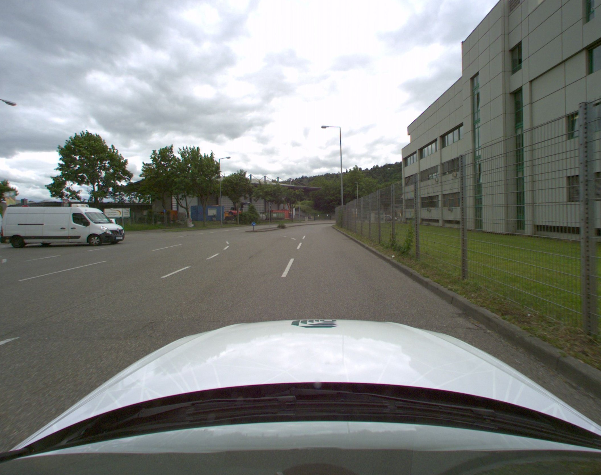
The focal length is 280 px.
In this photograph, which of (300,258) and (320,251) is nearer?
(300,258)

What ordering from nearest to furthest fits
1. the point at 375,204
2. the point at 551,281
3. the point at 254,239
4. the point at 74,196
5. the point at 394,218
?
the point at 551,281, the point at 394,218, the point at 375,204, the point at 254,239, the point at 74,196

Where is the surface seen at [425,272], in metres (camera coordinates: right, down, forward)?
(2.94, 0.80, 6.41)

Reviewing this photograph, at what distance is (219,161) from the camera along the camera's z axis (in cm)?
4439

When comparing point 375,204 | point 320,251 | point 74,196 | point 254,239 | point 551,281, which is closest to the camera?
point 551,281

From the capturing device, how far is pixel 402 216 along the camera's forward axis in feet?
29.7

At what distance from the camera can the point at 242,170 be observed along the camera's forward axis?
50.0 meters

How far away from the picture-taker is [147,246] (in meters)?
15.6

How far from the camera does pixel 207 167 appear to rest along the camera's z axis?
41189mm

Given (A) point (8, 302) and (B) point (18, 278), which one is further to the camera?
(B) point (18, 278)

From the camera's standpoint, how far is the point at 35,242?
56.0ft

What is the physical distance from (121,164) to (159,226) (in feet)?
34.6

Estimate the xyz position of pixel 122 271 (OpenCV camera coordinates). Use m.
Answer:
(-4.96, 0.92, 8.01)

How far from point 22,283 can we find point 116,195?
40.1 meters

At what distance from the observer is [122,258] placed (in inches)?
429

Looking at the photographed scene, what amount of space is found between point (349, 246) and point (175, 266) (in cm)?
790

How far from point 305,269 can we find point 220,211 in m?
51.7

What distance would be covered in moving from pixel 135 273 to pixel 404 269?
7373 millimetres

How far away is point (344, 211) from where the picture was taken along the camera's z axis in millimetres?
28630

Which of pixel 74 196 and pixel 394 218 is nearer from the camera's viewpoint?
pixel 394 218

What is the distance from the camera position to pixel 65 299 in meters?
5.55

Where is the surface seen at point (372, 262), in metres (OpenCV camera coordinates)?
(2.29, 0.77, 8.67)

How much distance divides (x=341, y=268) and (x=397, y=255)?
2.31 meters
